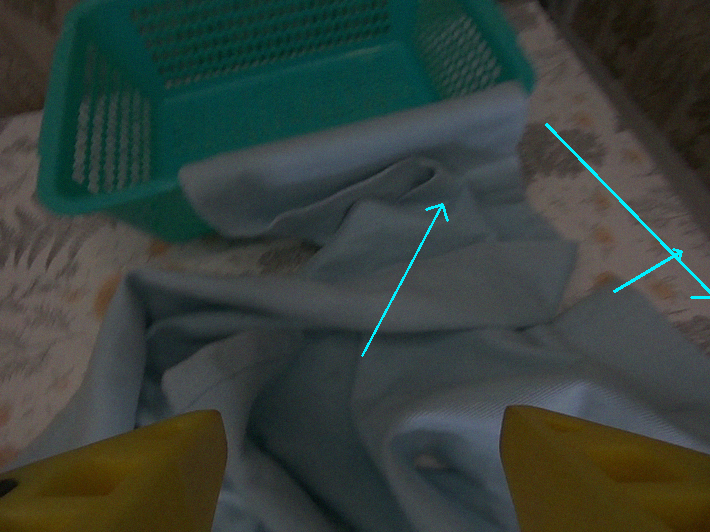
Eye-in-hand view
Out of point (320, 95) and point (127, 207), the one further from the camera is point (320, 95).
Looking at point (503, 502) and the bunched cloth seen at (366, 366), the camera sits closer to point (503, 502).
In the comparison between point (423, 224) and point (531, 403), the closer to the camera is point (531, 403).
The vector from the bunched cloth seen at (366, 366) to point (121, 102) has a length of 33.5 cm.
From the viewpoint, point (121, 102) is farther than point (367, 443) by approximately 13.4 cm.
